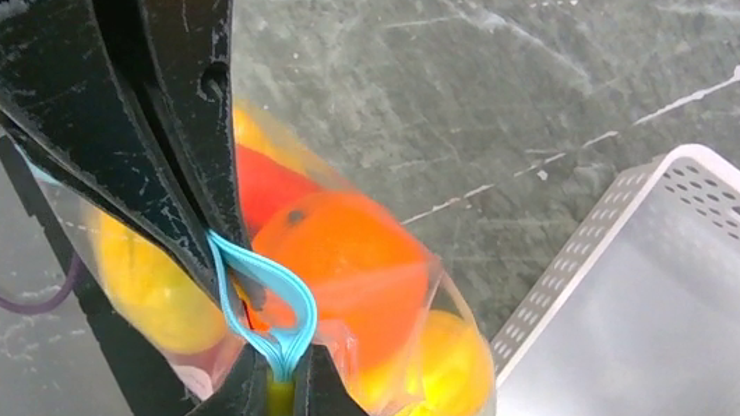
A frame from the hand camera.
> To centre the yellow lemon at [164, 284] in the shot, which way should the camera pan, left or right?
Left
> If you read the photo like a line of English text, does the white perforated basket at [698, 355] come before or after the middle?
After
